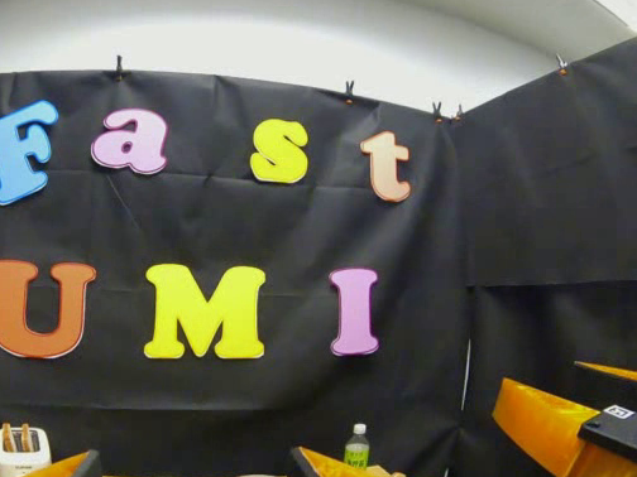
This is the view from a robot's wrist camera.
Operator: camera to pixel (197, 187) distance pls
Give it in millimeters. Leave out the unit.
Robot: 1073
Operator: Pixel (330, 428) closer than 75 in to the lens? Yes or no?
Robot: yes
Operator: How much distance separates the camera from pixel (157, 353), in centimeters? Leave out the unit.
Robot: 94
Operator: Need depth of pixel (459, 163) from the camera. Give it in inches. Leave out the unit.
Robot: 56
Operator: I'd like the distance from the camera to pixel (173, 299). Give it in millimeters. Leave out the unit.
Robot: 988
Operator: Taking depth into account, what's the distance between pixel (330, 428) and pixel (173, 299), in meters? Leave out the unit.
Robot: 0.62
